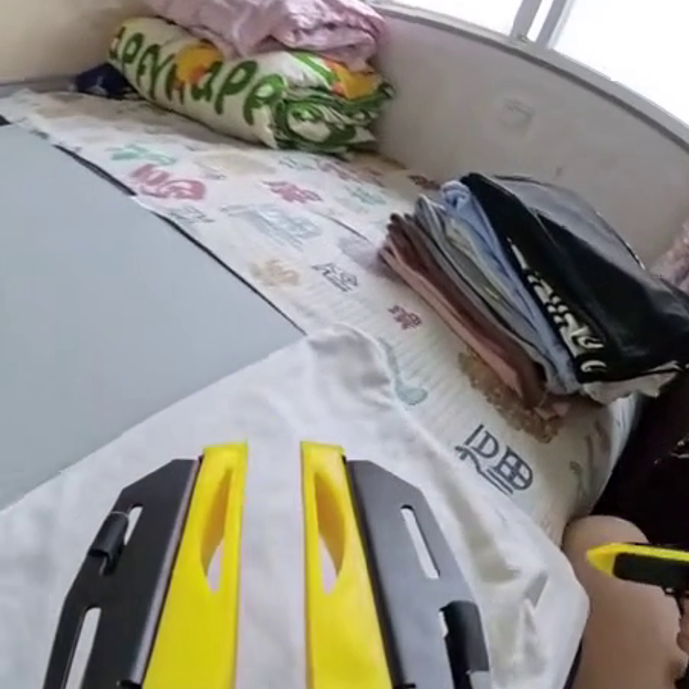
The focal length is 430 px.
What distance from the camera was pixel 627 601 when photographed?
431 millimetres

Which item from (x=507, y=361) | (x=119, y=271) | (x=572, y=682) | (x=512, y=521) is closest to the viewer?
(x=572, y=682)

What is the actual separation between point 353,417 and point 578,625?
1.188ft

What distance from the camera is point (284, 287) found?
72.4cm

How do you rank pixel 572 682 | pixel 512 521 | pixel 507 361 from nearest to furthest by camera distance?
pixel 572 682 → pixel 512 521 → pixel 507 361

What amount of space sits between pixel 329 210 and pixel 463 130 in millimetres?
964

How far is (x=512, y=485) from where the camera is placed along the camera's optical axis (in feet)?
1.811

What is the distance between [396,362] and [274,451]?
0.316m

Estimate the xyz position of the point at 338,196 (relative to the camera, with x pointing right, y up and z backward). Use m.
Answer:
(-0.009, 0.448, -1.291)

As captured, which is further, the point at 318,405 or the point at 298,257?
the point at 298,257

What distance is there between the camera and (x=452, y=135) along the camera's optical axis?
1.758 m

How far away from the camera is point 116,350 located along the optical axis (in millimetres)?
448

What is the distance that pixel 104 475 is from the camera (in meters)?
0.319

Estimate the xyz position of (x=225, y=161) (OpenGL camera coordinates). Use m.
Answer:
(-0.345, 0.579, -1.265)

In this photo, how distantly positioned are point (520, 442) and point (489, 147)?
4.754ft

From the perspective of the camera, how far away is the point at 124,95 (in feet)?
5.959

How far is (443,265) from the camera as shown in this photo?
871 mm

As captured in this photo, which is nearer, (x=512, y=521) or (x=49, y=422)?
(x=49, y=422)

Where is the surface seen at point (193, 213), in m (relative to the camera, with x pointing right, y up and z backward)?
(-0.302, 0.282, -0.852)

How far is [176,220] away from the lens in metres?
0.801

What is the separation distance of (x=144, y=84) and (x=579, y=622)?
2316mm

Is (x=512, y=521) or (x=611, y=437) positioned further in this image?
(x=611, y=437)

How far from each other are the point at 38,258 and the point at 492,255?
2.587 ft
